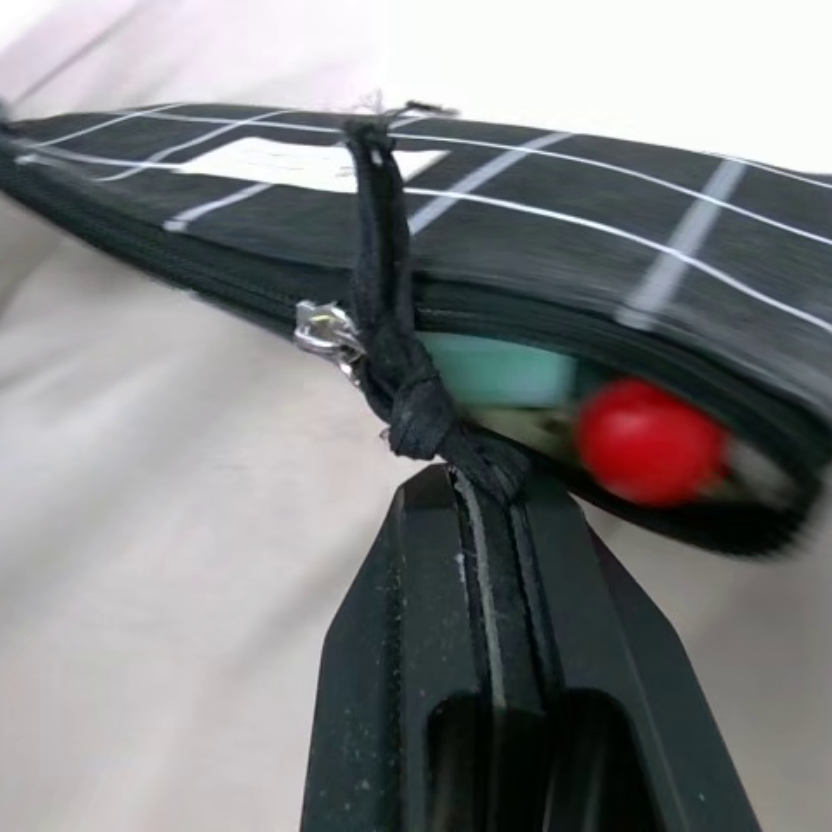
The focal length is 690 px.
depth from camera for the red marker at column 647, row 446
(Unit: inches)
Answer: 3 inches.
